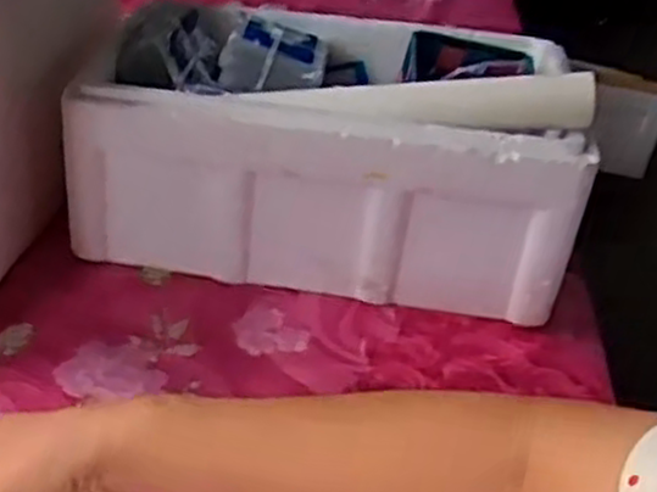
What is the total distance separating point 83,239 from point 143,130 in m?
0.117

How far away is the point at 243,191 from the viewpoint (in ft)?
2.260

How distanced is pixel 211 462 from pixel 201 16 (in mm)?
506

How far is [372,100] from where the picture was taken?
0.677 meters

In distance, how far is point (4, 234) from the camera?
67.4 centimetres

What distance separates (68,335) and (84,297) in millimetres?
47

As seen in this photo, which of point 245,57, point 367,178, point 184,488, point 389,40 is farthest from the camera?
point 389,40

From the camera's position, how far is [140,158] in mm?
686

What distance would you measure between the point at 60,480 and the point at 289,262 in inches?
13.12

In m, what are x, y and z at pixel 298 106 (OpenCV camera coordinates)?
(-0.024, -0.101, 0.678)

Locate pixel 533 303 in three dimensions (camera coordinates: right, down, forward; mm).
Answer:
(155, 46, 723)

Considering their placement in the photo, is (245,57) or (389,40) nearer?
(245,57)

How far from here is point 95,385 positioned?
2.022 feet

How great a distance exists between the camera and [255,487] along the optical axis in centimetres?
41.5

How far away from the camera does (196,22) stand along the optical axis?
80.7 cm

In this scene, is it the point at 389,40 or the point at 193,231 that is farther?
the point at 389,40

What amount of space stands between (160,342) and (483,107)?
0.292 metres

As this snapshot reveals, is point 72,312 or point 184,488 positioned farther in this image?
point 72,312

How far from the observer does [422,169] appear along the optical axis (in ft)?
2.196

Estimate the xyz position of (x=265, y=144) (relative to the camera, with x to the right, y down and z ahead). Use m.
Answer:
(-0.048, -0.073, 0.669)

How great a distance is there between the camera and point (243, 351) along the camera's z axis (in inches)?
26.47

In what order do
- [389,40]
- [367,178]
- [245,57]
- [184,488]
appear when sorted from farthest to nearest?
1. [389,40]
2. [245,57]
3. [367,178]
4. [184,488]

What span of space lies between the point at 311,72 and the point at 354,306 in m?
0.202
